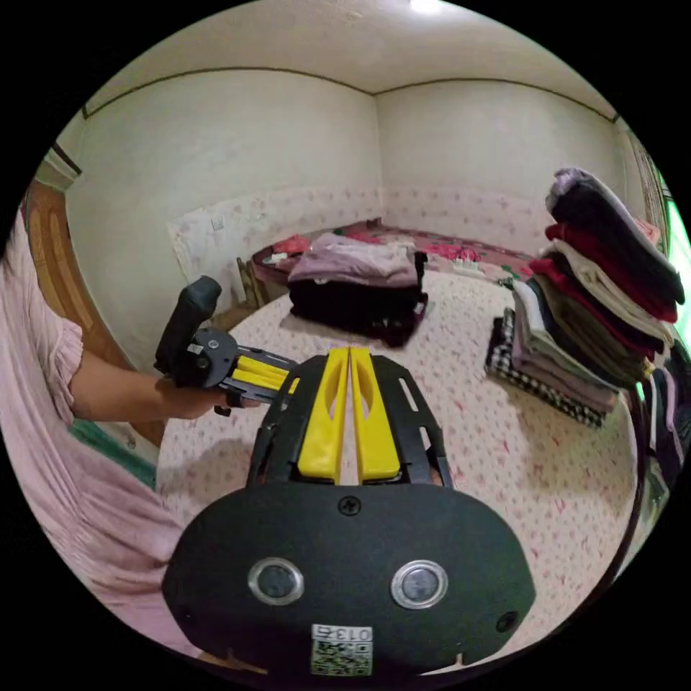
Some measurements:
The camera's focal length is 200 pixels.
Query: Which sits closer to the camera, point 299,229 or point 419,216, in this frame?
Result: Point 299,229
Query: Say the depth of point 210,208.
Result: ~1.46m
Query: What's the depth of point 506,265 in this frame?
Result: ~1.53m
Query: What's the distance to point 515,268 from the camera position?
Result: ~1.52m
Query: Depth estimate for point 286,178, please.
Result: ~1.79m
Query: From point 506,265, how far is point 299,229?
Result: ~2.42m
Query: Could you work out the distance between point 419,216 and point 210,208?
Result: ~2.88m
